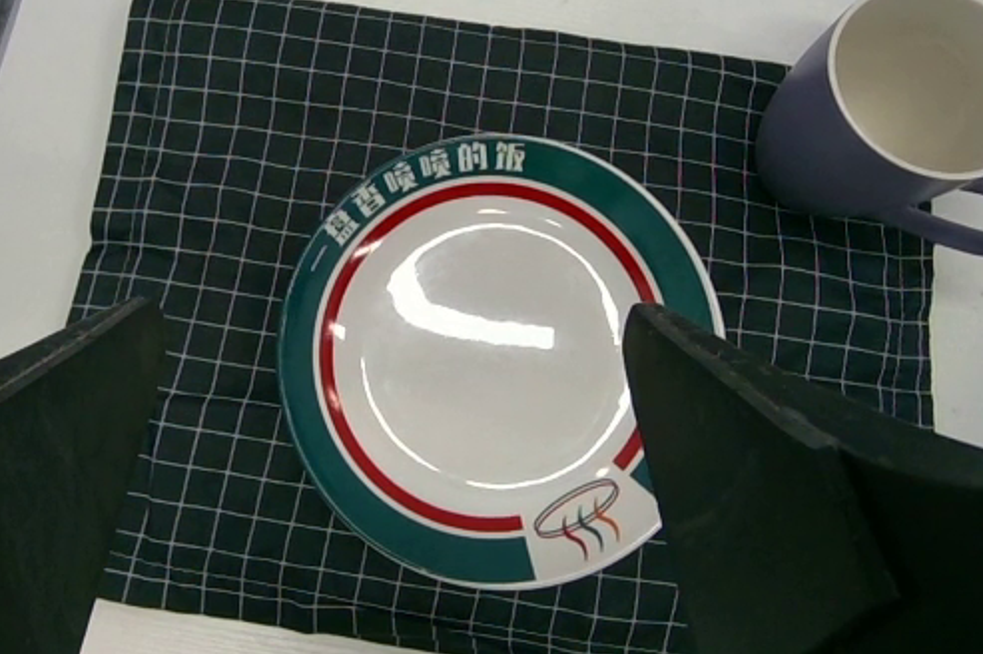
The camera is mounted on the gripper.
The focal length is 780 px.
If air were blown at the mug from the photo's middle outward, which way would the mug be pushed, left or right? right
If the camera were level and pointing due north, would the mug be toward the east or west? east
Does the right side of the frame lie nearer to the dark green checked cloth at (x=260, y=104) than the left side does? no
